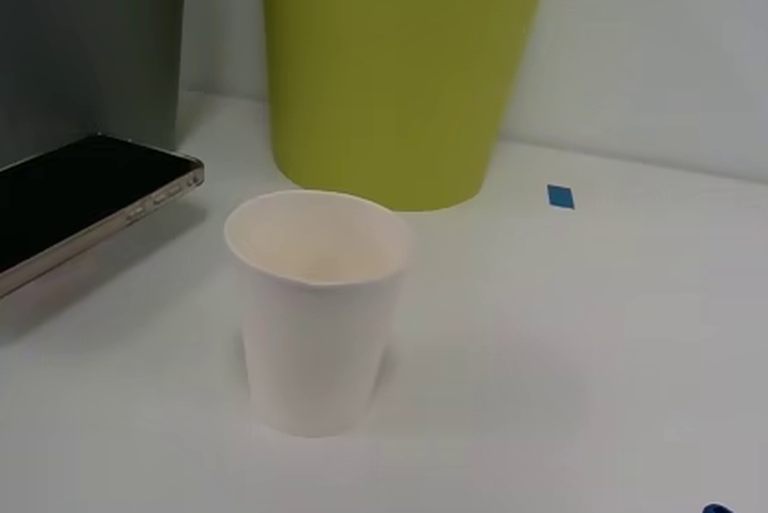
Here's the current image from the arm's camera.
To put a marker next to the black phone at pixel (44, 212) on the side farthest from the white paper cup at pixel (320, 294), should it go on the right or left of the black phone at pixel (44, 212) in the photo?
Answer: left
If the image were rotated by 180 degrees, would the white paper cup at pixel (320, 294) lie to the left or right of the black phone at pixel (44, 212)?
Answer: left
